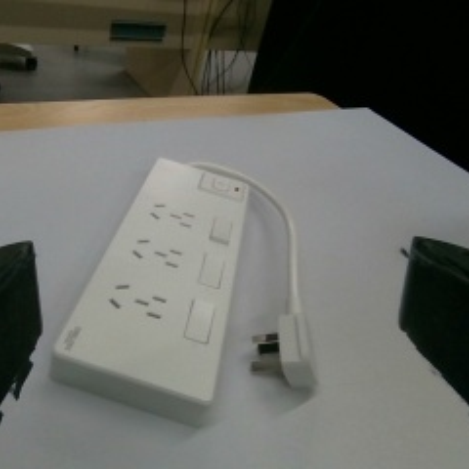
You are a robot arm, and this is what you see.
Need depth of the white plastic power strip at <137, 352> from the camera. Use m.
0.223 meters.
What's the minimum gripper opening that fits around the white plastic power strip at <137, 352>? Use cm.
8.3 centimeters.
